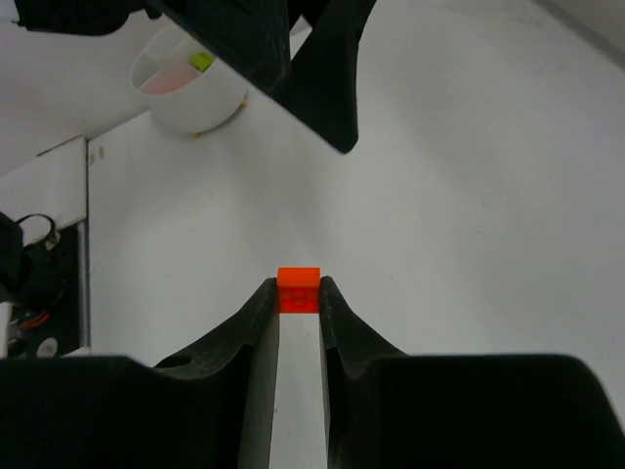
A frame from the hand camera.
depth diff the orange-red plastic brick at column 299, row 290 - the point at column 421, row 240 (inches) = -10.3
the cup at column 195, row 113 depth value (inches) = 20.7
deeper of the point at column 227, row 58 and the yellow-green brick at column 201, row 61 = yellow-green brick at column 201, row 61
